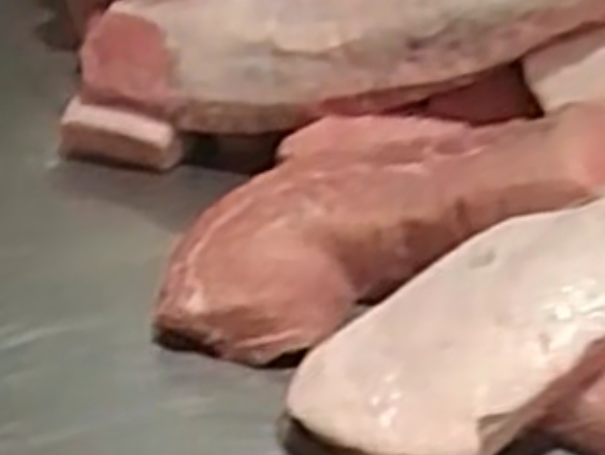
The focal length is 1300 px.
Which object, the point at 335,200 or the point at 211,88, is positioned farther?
the point at 211,88

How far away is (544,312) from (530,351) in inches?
0.98

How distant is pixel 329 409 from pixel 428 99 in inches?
13.06

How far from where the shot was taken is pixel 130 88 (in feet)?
3.429

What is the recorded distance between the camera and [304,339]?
848 mm

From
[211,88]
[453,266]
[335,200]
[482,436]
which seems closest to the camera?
[482,436]

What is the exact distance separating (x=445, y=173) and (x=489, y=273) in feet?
0.447

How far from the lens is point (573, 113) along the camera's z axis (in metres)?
0.909

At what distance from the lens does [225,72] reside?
1021 mm

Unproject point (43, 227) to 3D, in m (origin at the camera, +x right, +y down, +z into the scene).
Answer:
(-0.196, 0.000, 0.989)

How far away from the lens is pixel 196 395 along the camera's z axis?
0.839 metres

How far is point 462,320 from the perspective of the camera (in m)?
0.779

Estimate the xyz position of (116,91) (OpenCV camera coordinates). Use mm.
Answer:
(-149, -109, 1047)

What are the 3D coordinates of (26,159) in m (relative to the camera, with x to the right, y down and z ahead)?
(-0.227, -0.056, 1.072)

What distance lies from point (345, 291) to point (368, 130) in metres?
0.182

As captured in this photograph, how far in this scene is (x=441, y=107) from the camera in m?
1.009

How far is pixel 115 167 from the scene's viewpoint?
42.08 inches

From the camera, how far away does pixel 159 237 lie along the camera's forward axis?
0.969 metres

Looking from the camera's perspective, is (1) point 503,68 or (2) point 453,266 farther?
(1) point 503,68

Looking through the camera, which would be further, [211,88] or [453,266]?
[211,88]

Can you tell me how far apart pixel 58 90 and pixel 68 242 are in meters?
0.226

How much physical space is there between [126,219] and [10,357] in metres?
0.173

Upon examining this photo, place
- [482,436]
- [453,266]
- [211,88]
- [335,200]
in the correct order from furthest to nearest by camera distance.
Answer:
[211,88] > [335,200] > [453,266] > [482,436]
